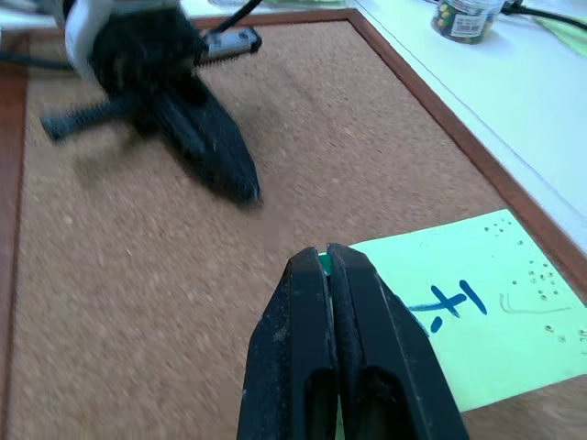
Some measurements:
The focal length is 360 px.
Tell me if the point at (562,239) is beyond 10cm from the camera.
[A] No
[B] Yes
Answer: B
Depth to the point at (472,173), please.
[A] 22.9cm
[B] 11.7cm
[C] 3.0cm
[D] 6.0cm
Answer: A
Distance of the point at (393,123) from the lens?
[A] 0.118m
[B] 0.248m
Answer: B
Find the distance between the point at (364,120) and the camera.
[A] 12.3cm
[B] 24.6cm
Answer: B
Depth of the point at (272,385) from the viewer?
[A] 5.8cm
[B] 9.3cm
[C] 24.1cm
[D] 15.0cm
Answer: A
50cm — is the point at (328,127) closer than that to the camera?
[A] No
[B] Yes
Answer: B
